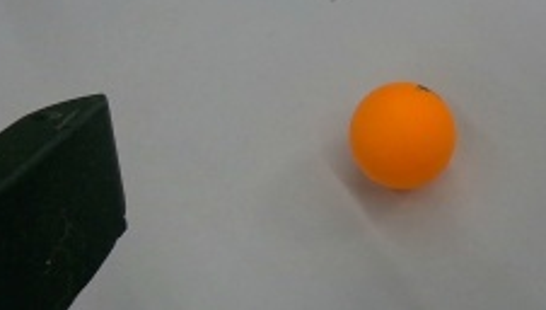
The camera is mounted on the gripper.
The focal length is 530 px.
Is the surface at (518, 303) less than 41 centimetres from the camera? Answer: yes
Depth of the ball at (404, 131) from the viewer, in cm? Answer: Roughly 18.1 centimetres.
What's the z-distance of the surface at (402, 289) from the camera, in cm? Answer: The camera is 18.9 centimetres from the surface at (402, 289).
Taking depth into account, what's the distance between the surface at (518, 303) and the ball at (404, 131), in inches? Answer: approx 2.9 inches
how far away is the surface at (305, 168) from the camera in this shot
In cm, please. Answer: It's 21.9 centimetres away.
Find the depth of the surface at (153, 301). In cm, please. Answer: Roughly 20.3 centimetres.
